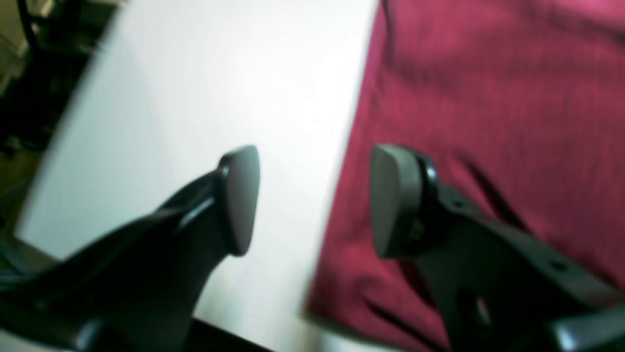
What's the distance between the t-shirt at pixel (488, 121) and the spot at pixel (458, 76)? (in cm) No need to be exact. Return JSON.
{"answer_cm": 4}
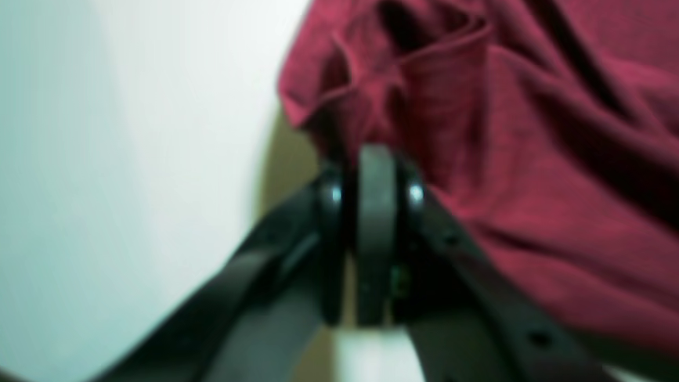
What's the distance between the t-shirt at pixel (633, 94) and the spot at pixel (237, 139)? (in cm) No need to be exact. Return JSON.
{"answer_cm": 15}
